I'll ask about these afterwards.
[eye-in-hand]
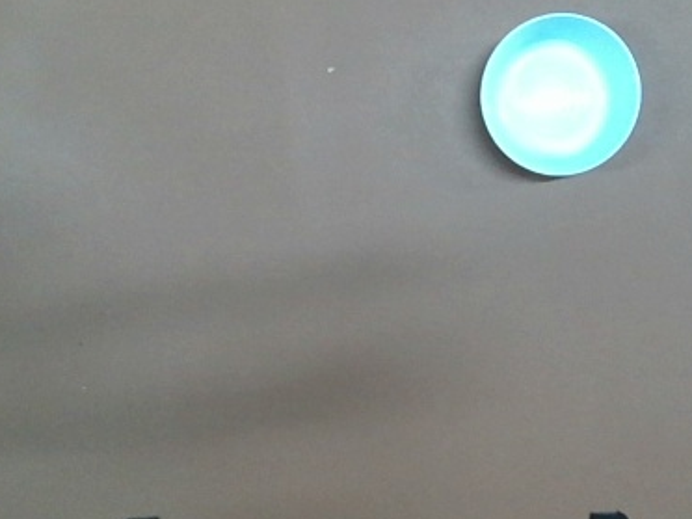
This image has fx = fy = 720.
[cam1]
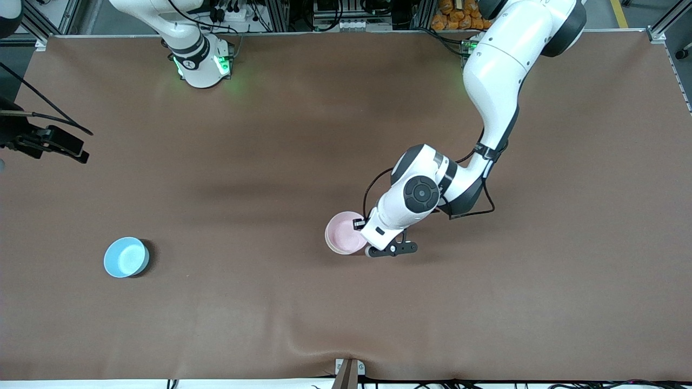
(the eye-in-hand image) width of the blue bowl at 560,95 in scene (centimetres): 12.3
